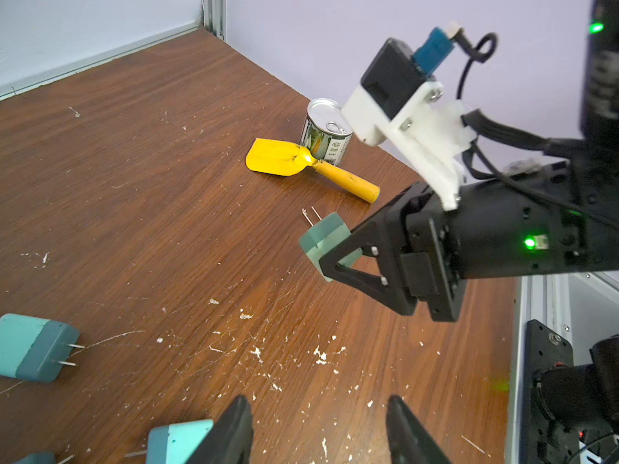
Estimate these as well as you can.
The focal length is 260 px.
Which side of the teal-blue plug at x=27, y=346 do I put my fingers on to slide it farther from the gripper, left or right, in the camera view?
(A) left (B) right
B
If the camera were level and pointing due south, would the teal-blue plug be toward the west or east?
(A) east (B) west
A
